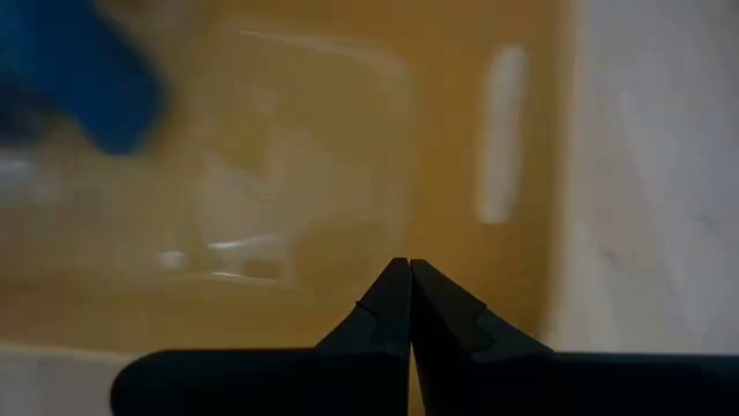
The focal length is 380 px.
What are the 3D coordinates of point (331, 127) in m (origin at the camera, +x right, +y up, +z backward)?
(-0.022, 0.045, -0.206)

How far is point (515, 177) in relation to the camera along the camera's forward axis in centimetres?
21.3

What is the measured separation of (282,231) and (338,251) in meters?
0.03

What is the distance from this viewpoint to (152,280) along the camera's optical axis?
7.42 inches

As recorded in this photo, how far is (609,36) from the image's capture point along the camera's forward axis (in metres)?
0.23

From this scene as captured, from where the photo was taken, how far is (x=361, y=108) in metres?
0.21

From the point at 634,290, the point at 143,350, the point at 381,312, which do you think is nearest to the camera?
the point at 381,312

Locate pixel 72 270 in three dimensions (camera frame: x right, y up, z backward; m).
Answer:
(-0.150, -0.031, -0.185)

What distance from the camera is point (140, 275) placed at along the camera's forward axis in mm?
188

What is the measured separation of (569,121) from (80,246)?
27.5 cm

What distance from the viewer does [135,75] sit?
181 millimetres

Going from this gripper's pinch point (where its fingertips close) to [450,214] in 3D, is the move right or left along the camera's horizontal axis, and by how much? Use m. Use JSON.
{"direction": "right", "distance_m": 0.032}

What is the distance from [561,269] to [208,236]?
19.3 cm

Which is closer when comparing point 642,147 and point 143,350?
point 143,350

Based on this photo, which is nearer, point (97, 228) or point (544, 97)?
point (97, 228)

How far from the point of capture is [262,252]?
0.641ft

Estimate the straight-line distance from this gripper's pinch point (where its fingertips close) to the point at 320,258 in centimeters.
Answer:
9.7

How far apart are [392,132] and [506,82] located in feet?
0.25

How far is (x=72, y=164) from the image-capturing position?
7.50 inches

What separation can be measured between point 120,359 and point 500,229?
0.21 metres

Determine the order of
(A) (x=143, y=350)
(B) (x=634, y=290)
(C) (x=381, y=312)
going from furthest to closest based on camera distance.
(B) (x=634, y=290) → (A) (x=143, y=350) → (C) (x=381, y=312)

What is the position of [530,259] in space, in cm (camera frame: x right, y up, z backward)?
(8.8, -2.8, -20.9)

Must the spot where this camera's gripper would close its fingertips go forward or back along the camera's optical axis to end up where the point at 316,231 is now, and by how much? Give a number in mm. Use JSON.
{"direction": "forward", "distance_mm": 90}

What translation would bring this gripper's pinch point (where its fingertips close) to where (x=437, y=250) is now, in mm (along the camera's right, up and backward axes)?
(24, -4, -95)

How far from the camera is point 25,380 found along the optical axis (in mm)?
178

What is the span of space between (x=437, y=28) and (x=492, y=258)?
0.14 metres

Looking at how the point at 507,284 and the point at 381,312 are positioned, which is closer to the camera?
the point at 381,312
